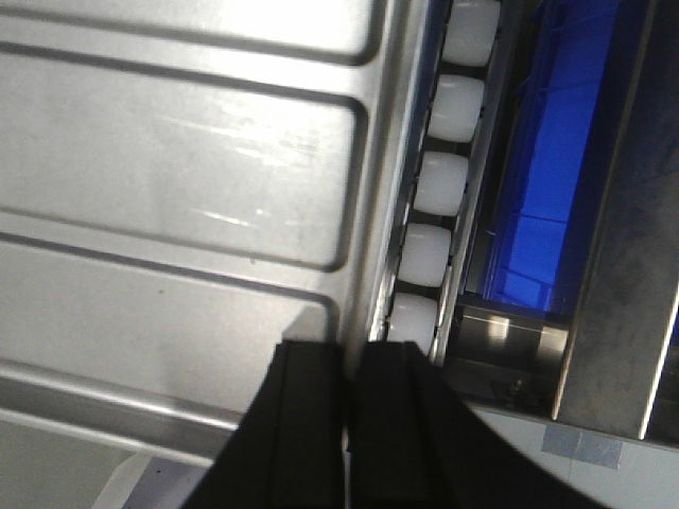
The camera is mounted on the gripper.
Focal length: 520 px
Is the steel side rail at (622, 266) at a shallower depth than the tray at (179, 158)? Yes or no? no
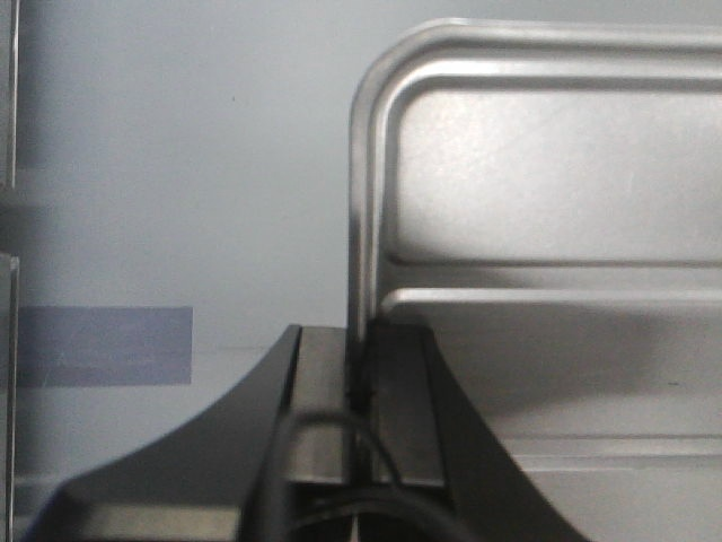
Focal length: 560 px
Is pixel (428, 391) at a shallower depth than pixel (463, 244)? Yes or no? yes
